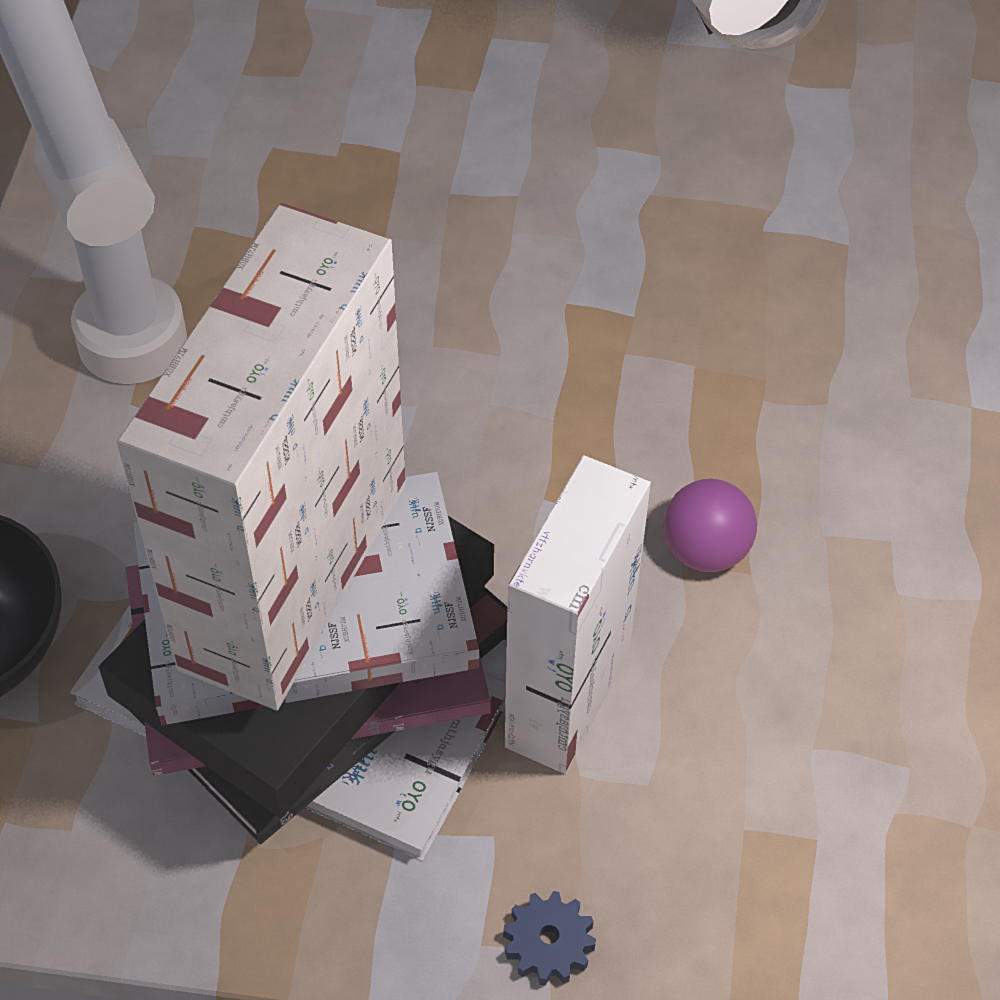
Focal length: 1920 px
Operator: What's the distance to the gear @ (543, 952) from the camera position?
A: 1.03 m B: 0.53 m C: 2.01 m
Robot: A
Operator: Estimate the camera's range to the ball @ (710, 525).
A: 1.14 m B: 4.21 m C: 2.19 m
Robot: A
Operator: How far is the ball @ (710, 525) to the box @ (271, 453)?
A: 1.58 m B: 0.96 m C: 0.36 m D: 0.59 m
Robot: C
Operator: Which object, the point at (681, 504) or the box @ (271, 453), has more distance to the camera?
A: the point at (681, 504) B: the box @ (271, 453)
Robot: A
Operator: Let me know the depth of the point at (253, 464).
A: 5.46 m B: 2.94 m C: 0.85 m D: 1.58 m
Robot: C
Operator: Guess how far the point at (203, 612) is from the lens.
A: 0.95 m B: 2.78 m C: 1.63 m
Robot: A
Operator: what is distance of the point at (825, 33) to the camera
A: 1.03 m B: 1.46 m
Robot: B
